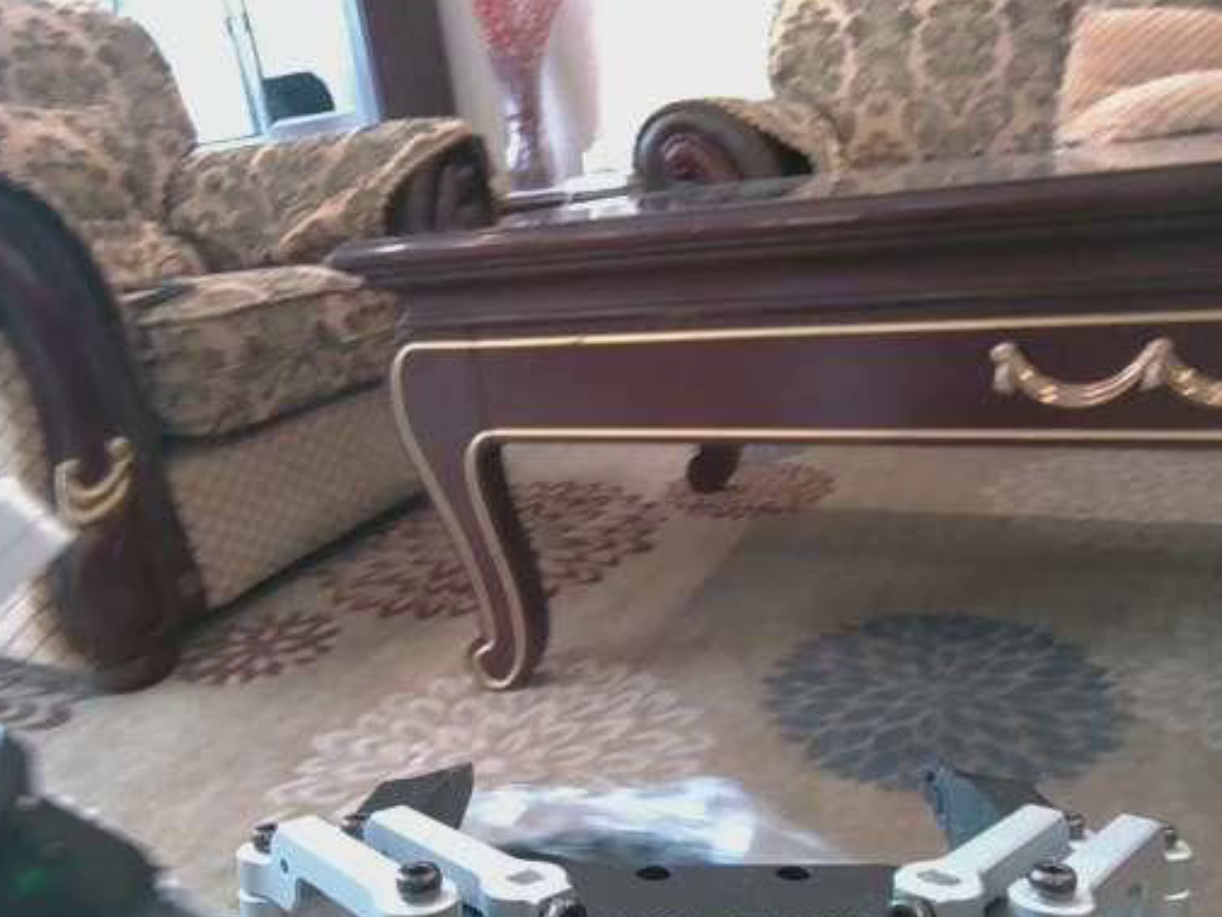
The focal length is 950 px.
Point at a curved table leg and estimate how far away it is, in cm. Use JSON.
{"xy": [436, 402], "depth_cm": 99.9}
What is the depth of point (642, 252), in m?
0.82
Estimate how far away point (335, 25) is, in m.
2.84
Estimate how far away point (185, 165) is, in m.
1.88
